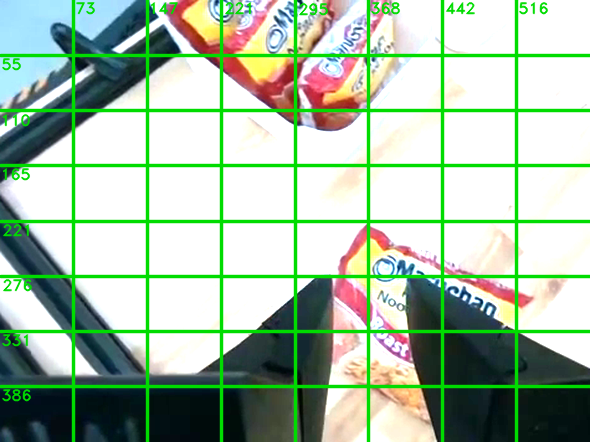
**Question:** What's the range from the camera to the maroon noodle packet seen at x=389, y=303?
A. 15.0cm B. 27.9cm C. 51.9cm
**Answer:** B.

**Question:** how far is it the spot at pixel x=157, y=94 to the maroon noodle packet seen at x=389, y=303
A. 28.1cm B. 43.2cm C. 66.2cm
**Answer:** A.

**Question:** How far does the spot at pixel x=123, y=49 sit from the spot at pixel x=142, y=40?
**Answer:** 1.8cm

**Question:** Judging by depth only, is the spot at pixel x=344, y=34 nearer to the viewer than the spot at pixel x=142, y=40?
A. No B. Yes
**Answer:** B.

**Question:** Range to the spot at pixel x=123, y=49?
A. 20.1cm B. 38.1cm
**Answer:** B.

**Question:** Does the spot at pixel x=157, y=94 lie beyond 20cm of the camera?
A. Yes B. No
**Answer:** A.

